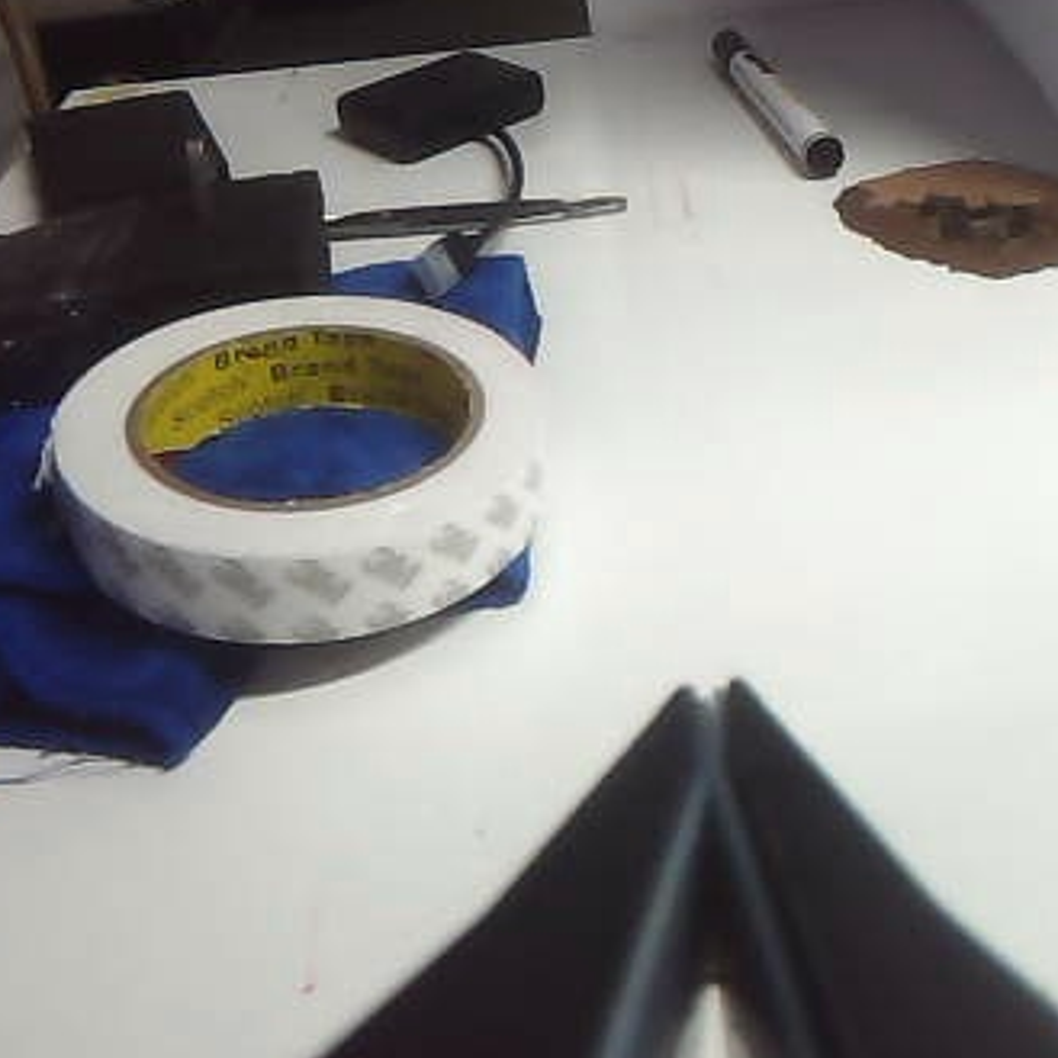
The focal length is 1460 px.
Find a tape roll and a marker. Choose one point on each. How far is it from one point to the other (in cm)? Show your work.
Tape roll: pixel (268, 574), depth ≈ 30.5 cm
Marker: pixel (811, 143), depth ≈ 54.4 cm
Gap in the image plane ≈ 18.3 cm
Depth gap = 54.4 − 30.5 = 23.9 cm
Total distance = √(gap in the image plane² + depth gap²) = √(18.3² + 23.9²) = 30.1 cm
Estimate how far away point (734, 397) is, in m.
0.422
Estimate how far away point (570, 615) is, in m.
0.346
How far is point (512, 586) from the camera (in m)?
0.349
